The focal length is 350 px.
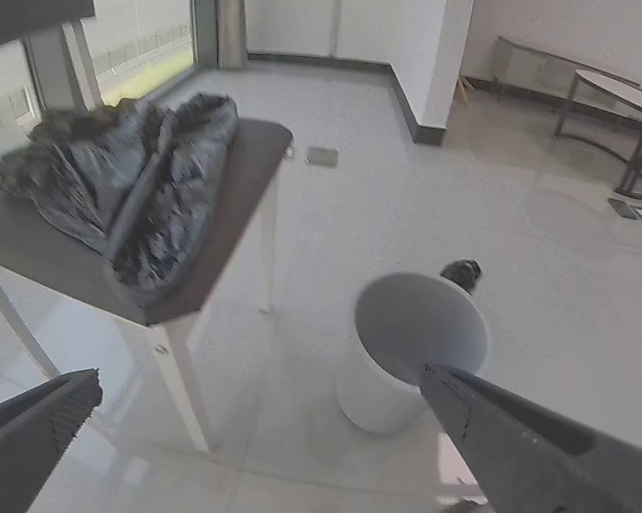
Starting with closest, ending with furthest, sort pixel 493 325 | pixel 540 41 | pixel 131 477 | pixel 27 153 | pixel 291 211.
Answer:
pixel 27 153
pixel 131 477
pixel 493 325
pixel 291 211
pixel 540 41

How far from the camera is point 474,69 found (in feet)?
7.584

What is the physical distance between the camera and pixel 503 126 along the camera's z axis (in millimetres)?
1884

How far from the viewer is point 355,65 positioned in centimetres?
237.8

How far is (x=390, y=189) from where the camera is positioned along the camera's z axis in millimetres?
1230

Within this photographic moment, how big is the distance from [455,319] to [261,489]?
1.409ft

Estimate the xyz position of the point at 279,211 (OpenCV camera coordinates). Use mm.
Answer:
(-128, -137, 1063)

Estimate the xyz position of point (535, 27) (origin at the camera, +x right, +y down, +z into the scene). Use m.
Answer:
(1.646, -1.558, 2.030)

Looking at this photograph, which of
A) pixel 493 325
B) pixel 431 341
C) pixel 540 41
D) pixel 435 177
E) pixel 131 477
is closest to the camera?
pixel 131 477

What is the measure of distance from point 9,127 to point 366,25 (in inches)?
91.81

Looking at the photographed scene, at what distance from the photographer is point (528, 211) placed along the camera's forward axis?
1.251 meters

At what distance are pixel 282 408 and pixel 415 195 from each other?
2.851 ft

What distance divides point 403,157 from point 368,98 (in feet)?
2.420

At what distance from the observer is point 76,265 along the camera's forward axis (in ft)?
0.864

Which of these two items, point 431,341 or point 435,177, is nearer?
point 431,341

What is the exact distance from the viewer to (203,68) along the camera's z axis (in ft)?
6.945

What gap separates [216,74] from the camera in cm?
205.9

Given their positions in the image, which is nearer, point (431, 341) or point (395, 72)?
point (431, 341)

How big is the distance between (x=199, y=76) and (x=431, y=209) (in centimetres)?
177.7

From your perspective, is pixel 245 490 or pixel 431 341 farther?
pixel 431 341

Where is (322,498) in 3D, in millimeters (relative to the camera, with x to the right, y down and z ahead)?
(17, 407, 534)

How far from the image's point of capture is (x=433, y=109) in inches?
56.84

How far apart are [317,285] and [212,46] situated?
2024 mm
